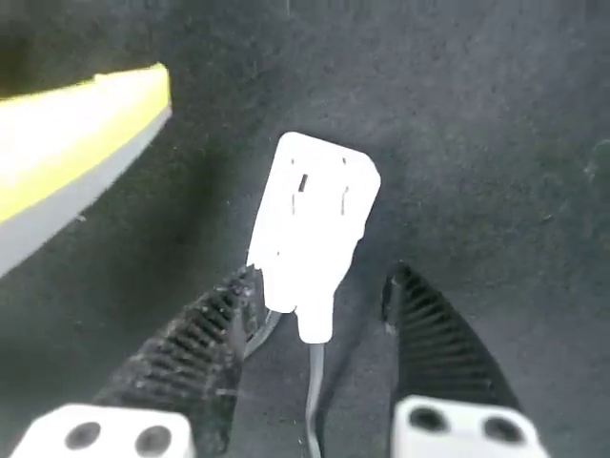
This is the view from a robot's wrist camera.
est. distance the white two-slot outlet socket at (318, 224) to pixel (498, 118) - 6.1 centimetres
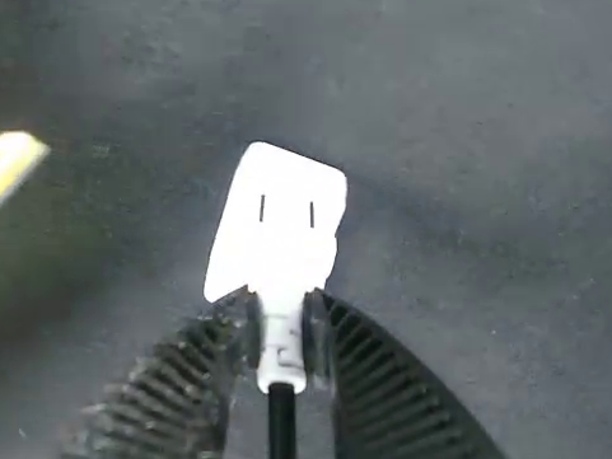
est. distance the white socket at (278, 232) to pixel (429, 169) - 5.3 centimetres
